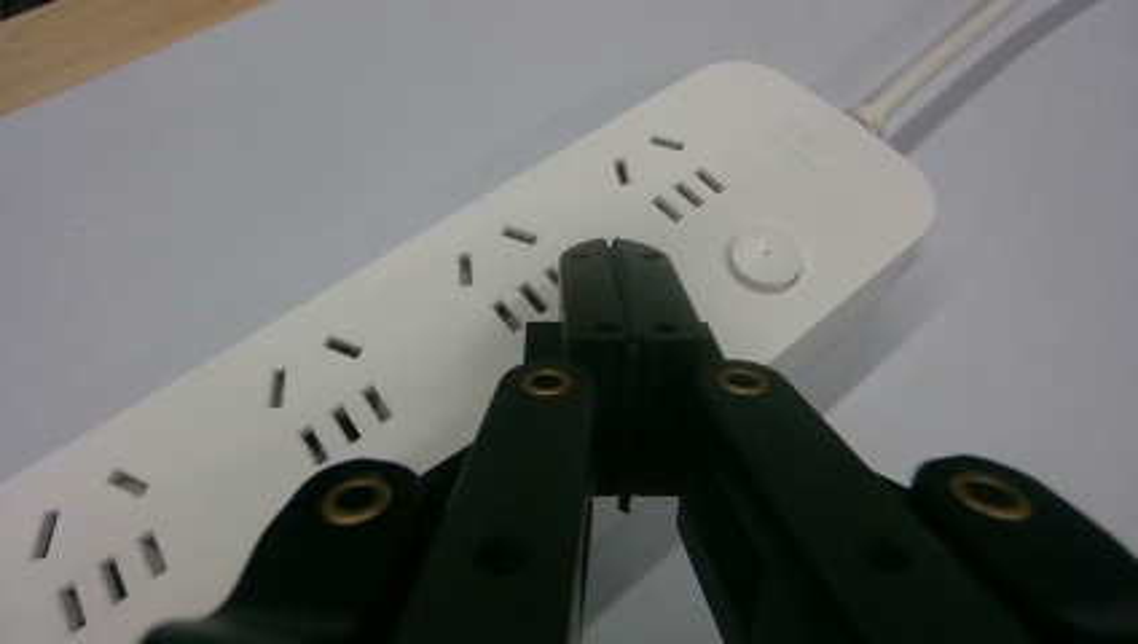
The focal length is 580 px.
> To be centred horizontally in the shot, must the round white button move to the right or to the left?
left
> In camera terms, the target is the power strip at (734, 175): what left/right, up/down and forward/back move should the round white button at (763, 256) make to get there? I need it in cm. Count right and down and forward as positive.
-0.2, -2.0, +1.4
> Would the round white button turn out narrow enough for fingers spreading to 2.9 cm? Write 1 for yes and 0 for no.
1
